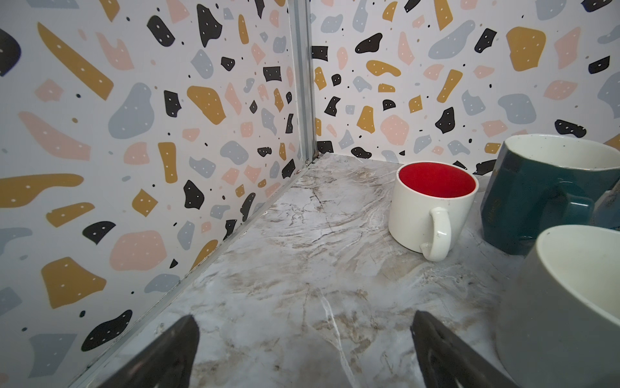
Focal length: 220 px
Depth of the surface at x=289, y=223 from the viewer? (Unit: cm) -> About 34 centimeters from the camera.
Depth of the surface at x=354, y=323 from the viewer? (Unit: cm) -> About 21 centimeters from the camera.
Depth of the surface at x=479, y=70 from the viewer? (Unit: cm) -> About 36 centimeters from the camera.
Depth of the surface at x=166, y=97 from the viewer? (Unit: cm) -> About 27 centimeters from the camera.
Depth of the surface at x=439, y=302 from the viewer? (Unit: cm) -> About 22 centimeters from the camera.
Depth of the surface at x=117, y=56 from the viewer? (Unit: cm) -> About 22 centimeters from the camera.
